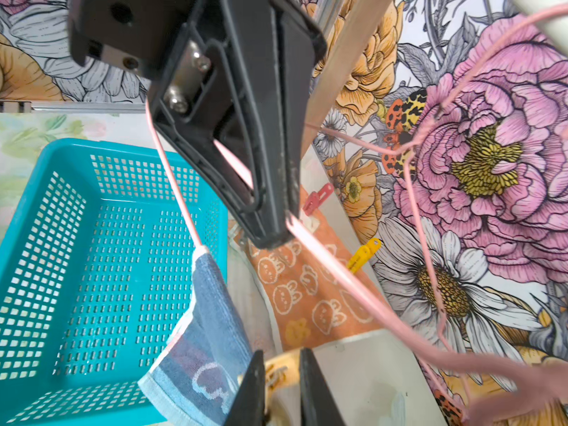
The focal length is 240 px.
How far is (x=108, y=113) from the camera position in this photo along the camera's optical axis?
1.717 ft

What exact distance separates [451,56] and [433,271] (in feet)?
1.143

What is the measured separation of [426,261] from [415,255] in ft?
0.083

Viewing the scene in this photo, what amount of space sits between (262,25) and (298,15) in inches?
1.15

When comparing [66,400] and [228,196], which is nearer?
[228,196]

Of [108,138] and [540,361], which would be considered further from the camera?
[108,138]

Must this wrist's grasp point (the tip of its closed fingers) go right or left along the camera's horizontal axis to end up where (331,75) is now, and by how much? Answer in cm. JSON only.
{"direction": "right", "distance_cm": 4.9}

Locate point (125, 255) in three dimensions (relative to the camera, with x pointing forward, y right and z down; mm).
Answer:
(405, -273, 68)

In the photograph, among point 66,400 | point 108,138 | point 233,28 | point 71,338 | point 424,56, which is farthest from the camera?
point 108,138

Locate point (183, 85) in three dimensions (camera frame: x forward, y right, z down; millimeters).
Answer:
(99, -41, -48)

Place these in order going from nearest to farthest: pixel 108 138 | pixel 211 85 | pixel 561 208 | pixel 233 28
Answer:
pixel 233 28, pixel 211 85, pixel 561 208, pixel 108 138

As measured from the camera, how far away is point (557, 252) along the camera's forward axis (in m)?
0.317

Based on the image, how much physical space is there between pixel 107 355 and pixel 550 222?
0.640 m

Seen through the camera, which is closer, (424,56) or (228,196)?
(228,196)

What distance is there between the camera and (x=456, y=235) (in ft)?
1.387

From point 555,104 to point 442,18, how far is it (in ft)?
0.671

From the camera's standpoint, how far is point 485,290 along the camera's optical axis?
1.295 feet

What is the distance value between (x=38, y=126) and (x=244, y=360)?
607 millimetres

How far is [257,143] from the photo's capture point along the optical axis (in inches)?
3.21

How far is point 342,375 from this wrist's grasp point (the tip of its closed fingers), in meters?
0.437

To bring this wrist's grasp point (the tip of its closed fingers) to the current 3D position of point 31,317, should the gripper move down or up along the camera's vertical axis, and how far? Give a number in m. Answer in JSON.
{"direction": "down", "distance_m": 0.069}

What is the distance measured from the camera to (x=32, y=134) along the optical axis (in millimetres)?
447

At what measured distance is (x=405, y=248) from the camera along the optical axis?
1.693ft

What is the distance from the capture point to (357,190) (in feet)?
2.012

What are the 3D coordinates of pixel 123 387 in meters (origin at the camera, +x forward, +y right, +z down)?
(0.310, -0.217, 0.219)

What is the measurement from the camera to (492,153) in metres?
0.363

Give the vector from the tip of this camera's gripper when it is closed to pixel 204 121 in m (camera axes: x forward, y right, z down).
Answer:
(0.015, -0.036, -0.092)
